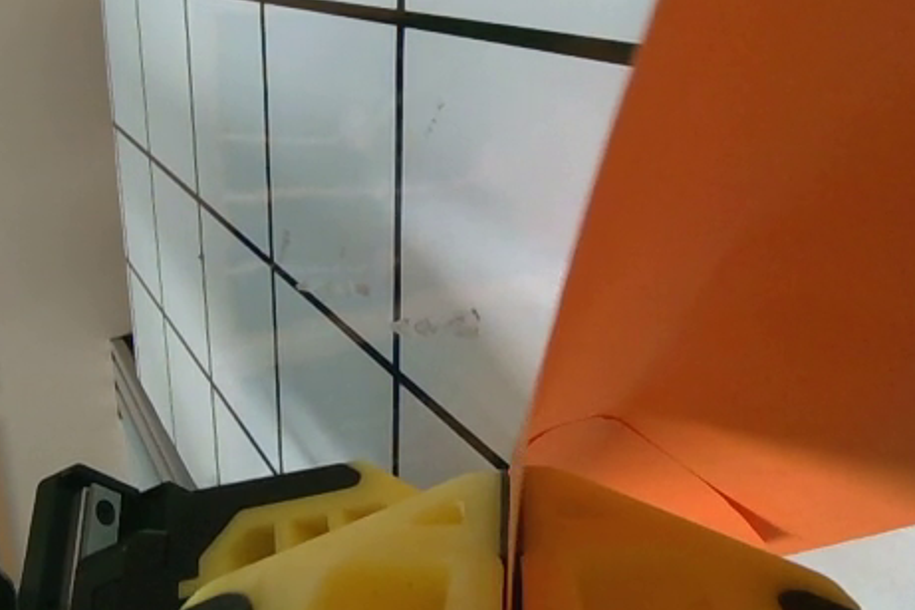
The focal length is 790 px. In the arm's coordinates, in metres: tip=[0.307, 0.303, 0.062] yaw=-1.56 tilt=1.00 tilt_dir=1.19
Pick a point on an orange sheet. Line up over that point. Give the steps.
Orange sheet: at (846, 314)
Where the gripper would land: (757, 421)
Offset right in the image ≈ 0.013 m
Offset up in the image ≈ 0.020 m
Image right, in the arm's axes = (cos(yaw), sin(yaw)) = (cos(-1.56), sin(-1.56)) = (0.011, -1.000)
Image up, in the arm's axes = (-sin(yaw), cos(yaw)) = (1.000, 0.011)
Move = offset right × image right + offset up × image up = 0.013 × (0.011, -1.000) + 0.020 × (1.000, 0.011) = (0.020, -0.013) m
Goal = tip + move = (0.307, 0.303) + (0.020, -0.013) = (0.327, 0.290) m
Length of the move = √(0.020² + (-0.013)²) = 0.024 m
Already lined up (within 0.02 m)? 0.024 ≥ 0.02, so no
